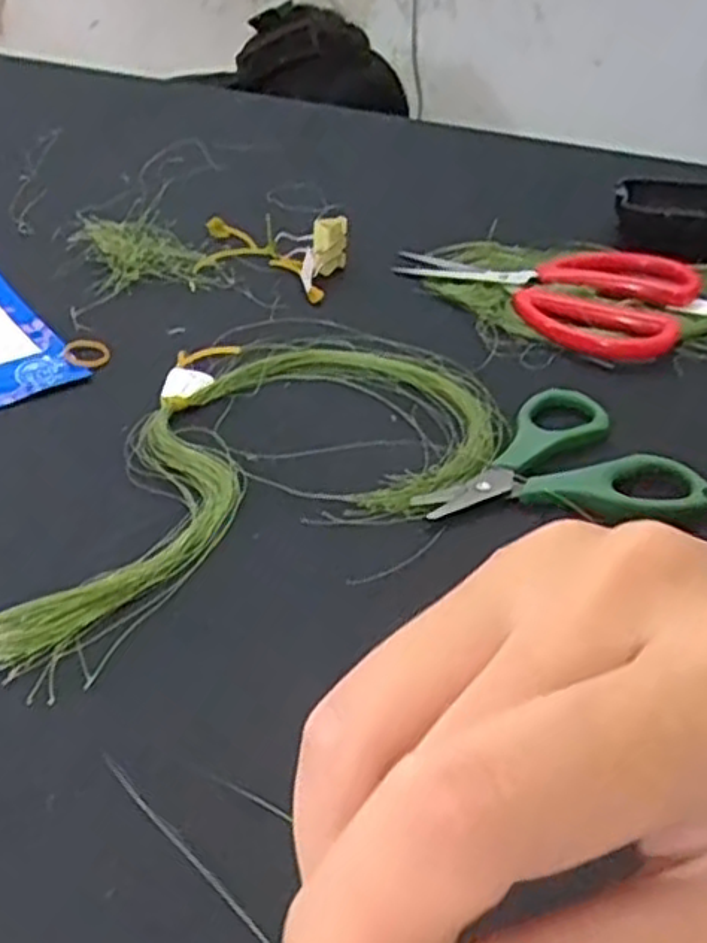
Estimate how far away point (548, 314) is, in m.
0.417
